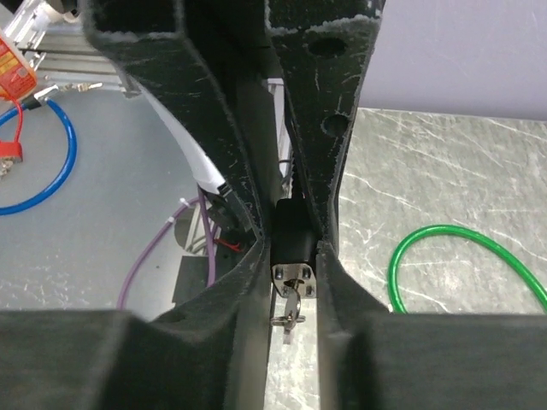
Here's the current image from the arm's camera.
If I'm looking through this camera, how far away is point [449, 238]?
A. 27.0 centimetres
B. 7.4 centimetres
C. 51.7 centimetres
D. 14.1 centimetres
C
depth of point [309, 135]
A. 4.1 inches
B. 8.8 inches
A
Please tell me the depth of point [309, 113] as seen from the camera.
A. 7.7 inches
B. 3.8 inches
B
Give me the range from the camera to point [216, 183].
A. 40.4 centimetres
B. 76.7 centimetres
A
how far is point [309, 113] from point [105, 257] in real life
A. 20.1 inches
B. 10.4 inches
A
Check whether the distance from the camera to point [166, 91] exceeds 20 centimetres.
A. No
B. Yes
A
